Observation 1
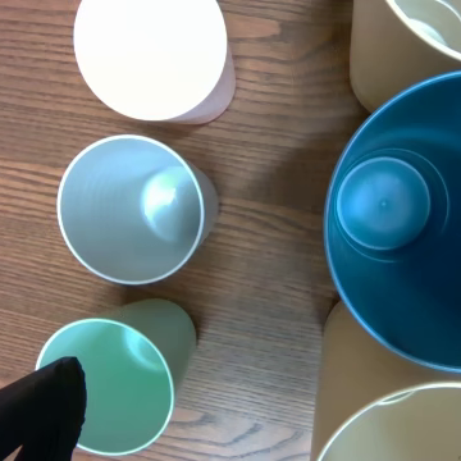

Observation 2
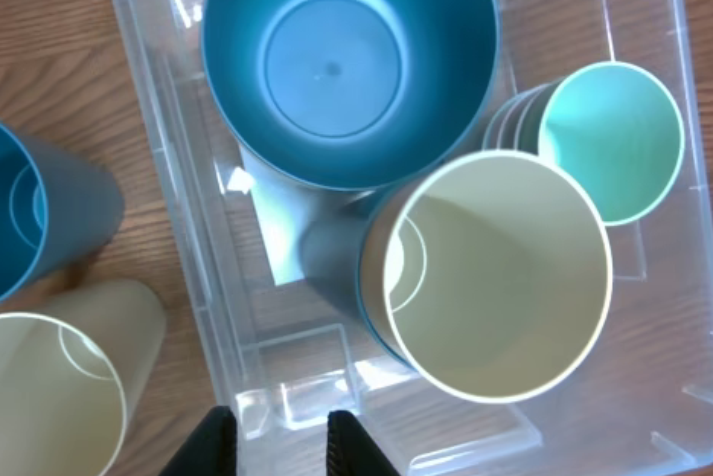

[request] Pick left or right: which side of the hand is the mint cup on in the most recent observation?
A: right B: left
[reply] A
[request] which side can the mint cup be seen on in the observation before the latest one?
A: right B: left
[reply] B
